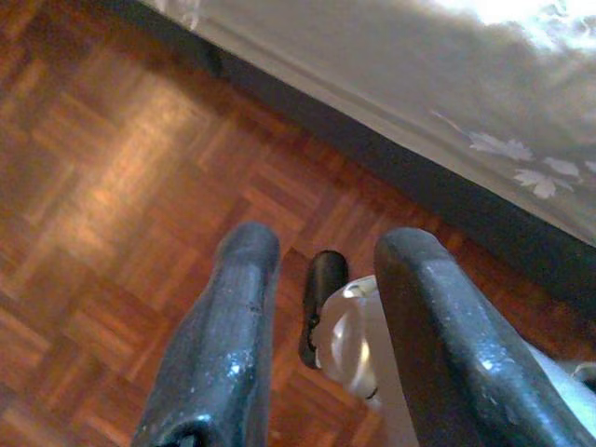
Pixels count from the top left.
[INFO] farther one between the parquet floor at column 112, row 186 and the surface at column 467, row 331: The parquet floor at column 112, row 186.
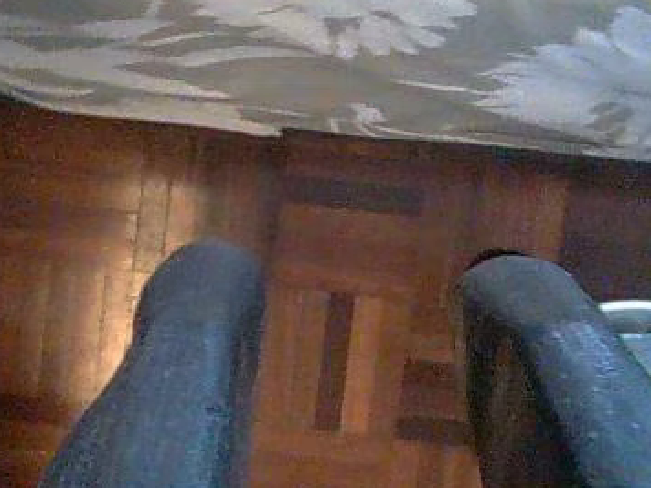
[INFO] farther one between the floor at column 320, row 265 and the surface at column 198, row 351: The floor at column 320, row 265.
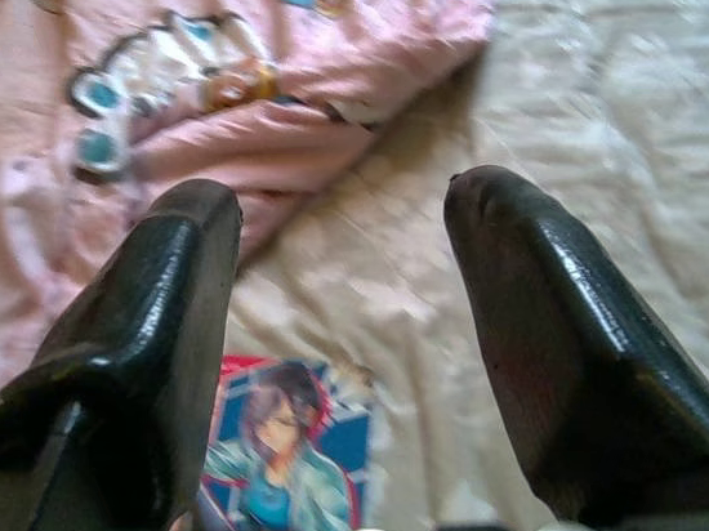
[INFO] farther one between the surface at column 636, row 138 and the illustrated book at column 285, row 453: The surface at column 636, row 138.
